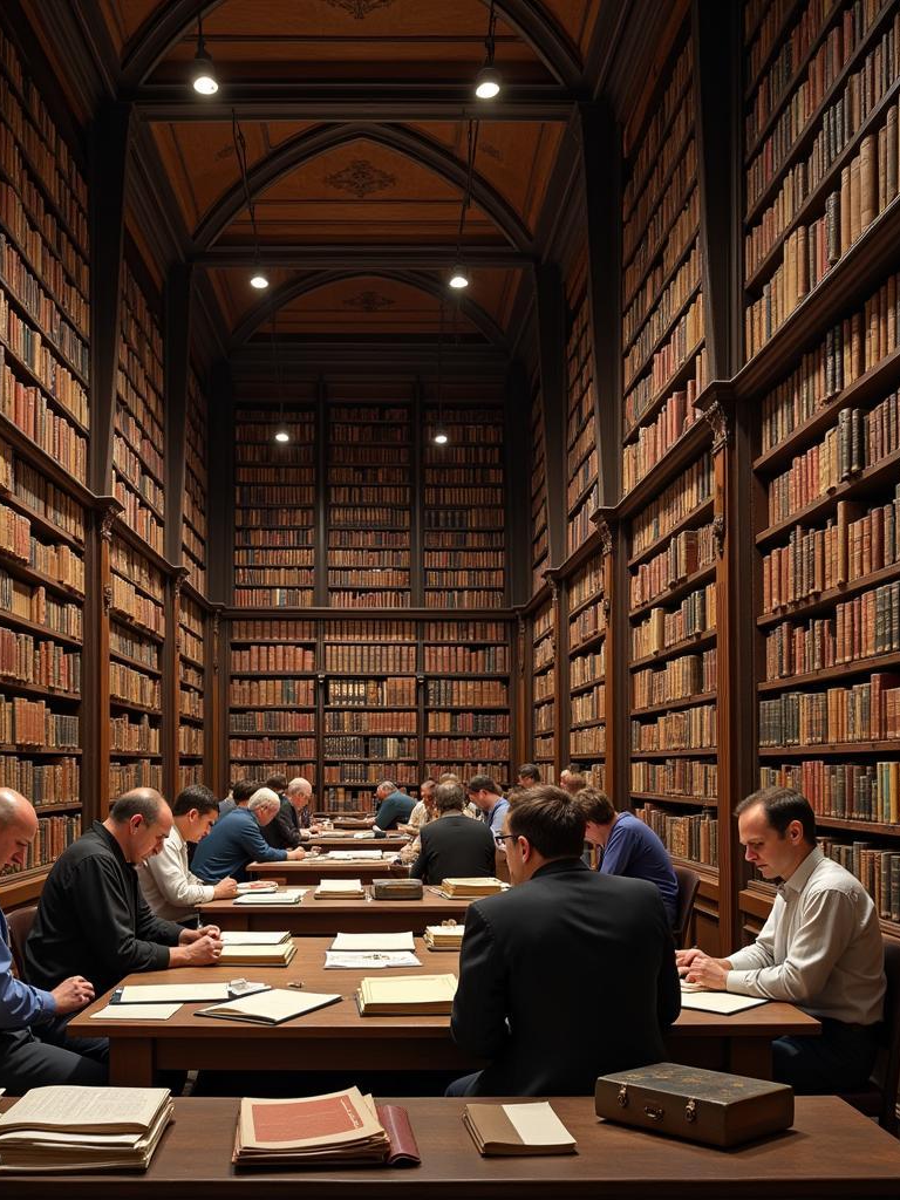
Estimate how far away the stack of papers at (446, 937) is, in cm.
390.3
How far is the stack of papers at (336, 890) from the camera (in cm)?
529.7
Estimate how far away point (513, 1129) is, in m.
2.06
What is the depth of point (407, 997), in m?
2.98
